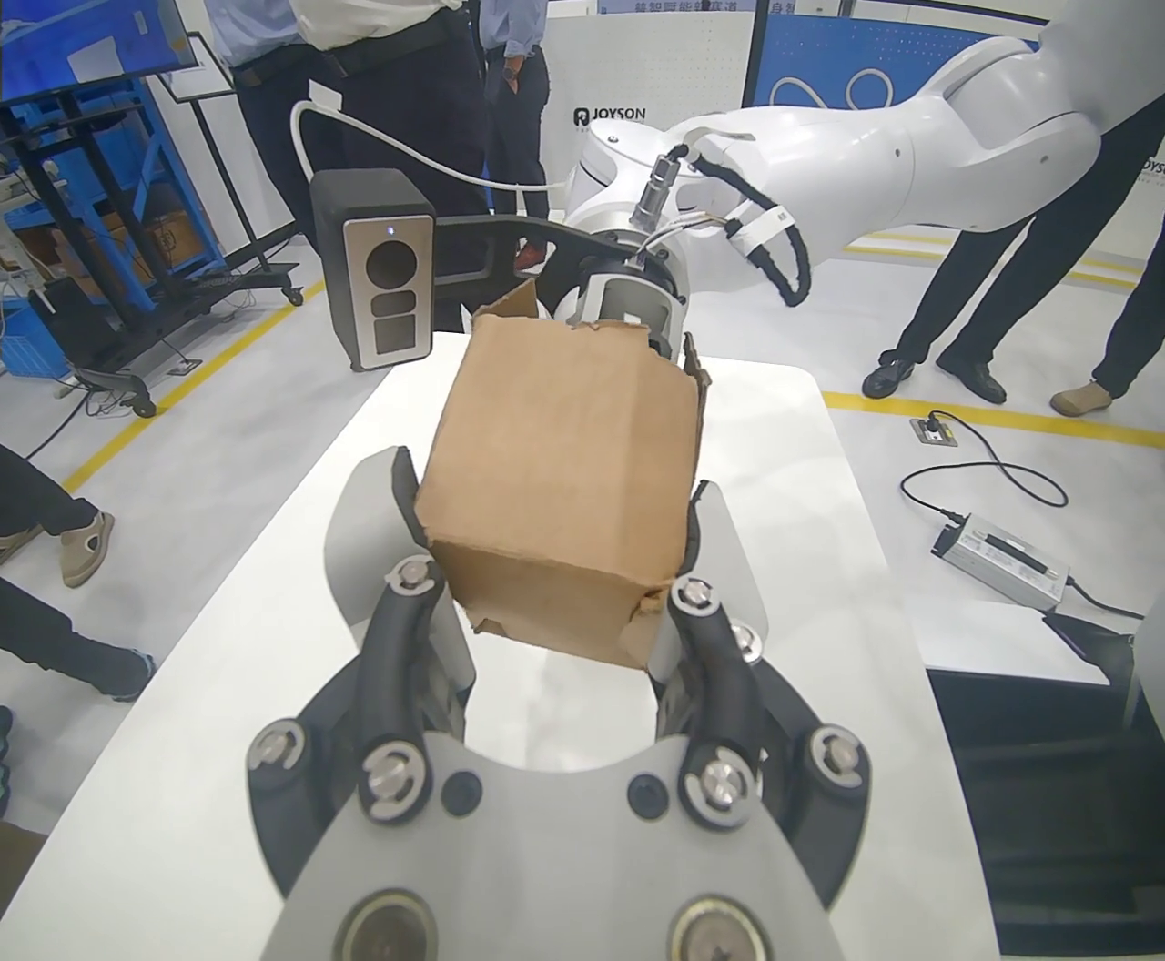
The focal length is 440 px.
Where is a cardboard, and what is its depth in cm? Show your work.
Location: (556, 489)
Edges: (435, 438), (686, 514)
Apparent size = √((686 - 435)² + (514 - 438)²) = 262 px
Physical size ≈ 6.9 cm
Distance from the camera = focal length · physical size / apparent size = 440 · 6.9 / 262 = 11.6 cm
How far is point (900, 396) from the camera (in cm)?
152.5
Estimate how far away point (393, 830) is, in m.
0.055
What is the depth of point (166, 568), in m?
1.127
